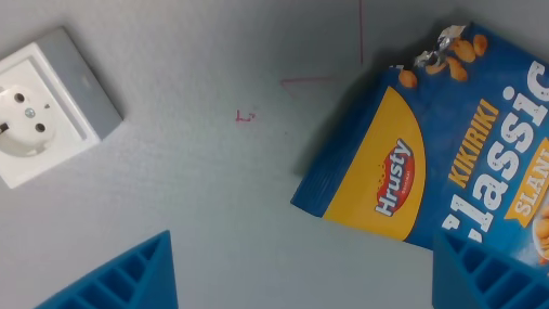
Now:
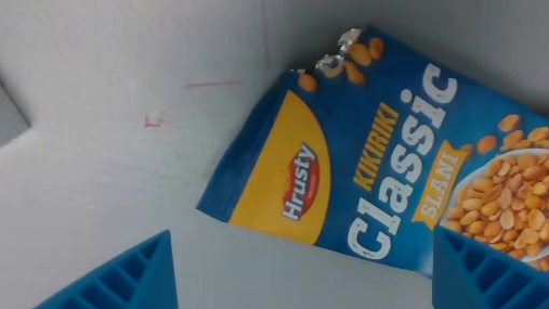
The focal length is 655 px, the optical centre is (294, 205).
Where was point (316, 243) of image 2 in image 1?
[407, 239]
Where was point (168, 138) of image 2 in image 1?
[259, 133]
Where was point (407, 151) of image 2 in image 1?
[505, 148]
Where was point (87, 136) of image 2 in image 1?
[179, 130]
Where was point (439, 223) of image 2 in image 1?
[532, 221]
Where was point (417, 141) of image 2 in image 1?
[516, 139]
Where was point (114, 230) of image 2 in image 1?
[200, 224]
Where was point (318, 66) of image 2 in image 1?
[417, 63]
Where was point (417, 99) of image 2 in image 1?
[519, 96]
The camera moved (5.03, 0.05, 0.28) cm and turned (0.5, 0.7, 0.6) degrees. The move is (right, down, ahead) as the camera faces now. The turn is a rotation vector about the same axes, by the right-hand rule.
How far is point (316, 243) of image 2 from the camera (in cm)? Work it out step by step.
In image 1: (407, 239)
Lens distortion: small
With the camera's turn undone = (407, 239) rotated by (-0.5, -0.7, -0.6) degrees = (399, 244)
Parallax in x = 399 - 316 = 83 px
Pixels from centre = 399 - 294 = 105 px
Depth = (focal length · move right - pixels from centre · move ahead) / parallax = (655 · 5.03 - 105 · 0.28) / 83 = (3294.65 - 29.4) / 83 = 3265.25 / 83 = 39.3 cm
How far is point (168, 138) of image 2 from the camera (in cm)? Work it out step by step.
In image 1: (259, 133)
Lens distortion: small
With the camera's turn undone = (259, 133) rotated by (-0.5, -0.7, -0.6) degrees = (250, 139)
Parallax in x = 250 - 168 = 82 px
Pixels from centre = 250 - 294 = -44 px
Depth = (focal length · move right - pixels from centre · move ahead) / parallax = (655 · 5.03 - (-44) · 0.28) / 82 = (3294.65 - (-12.32)) / 82 = 3306.97 / 82 = 40.3 cm
